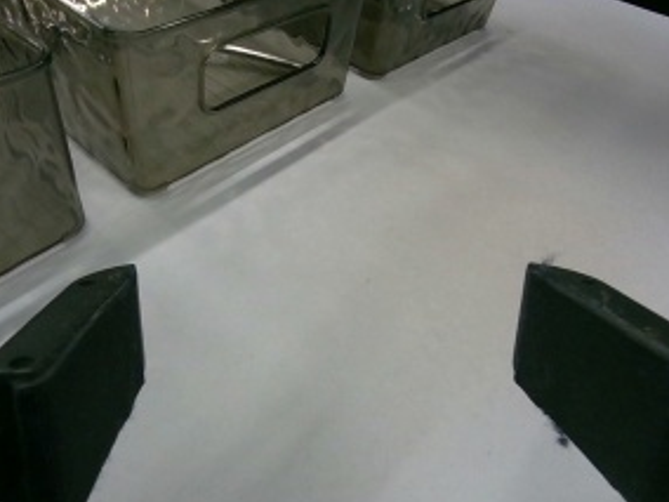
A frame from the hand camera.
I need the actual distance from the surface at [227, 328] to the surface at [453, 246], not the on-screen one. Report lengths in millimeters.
112 millimeters

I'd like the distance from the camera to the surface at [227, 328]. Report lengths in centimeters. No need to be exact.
19 centimeters

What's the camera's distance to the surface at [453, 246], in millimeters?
240 millimeters

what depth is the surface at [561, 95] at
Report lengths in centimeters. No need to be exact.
36 centimeters

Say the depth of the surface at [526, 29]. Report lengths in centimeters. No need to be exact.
43 centimeters

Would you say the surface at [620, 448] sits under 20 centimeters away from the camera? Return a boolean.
true

